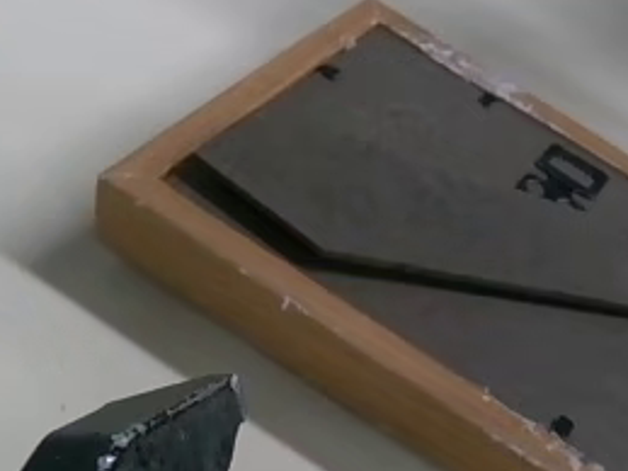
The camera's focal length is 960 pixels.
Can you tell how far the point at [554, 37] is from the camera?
~0.359 m.

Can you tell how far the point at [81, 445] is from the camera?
~0.077 m.

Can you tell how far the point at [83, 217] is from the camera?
~0.246 m.

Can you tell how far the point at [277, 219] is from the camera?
~0.221 m.

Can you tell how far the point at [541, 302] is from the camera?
~0.226 m.

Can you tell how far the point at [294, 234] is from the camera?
~0.220 m.

